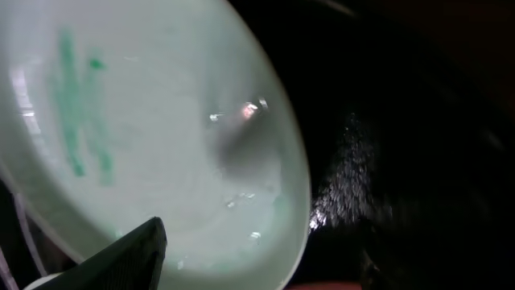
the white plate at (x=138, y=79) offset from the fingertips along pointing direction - 5 centimetres
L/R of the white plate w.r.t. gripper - left
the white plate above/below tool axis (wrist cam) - up by 5 centimetres
